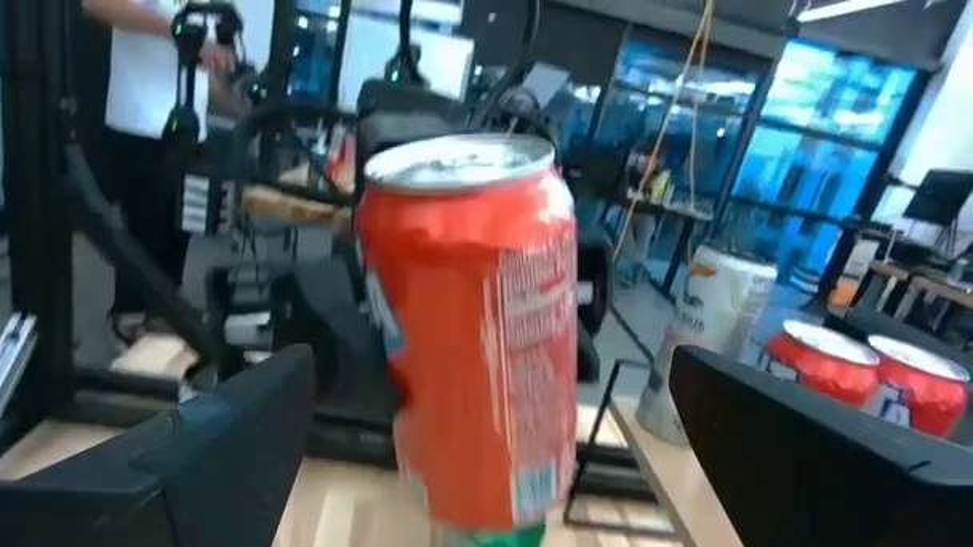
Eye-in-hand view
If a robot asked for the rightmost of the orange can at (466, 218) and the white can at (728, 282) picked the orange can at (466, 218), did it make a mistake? yes
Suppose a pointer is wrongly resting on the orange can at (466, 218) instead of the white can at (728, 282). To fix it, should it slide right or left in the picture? right
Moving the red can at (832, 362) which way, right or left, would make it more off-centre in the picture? right
